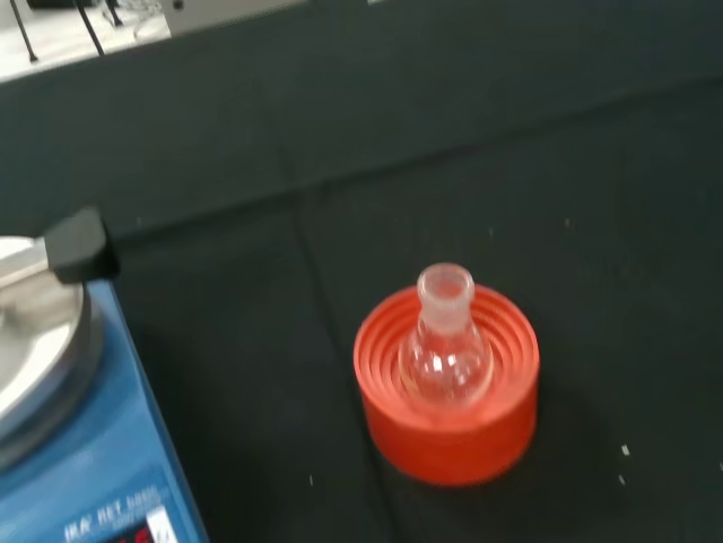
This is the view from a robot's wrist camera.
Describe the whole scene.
A small clear glass flask with a round body sits in a red ribbed holder on a dark surface. At the lower left is part of a blue device with a round metallic top and a black-ended piece on it. A bright area with some dark, thin objects is visible in the top left corner.
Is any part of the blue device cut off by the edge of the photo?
Yes, the blue device runs off the left and bottom edges of the photo.
Do you think the red stand at pixel (450, 427) or the surface at (103, 145) is closer to the camera?
The red stand at pixel (450, 427).
Estimate, in the real 3D scene, the distance from the flask at pixel (445, 347) to the red stand at pixel (450, 427). No need to be exact. Spell it out.
Four centimetres.
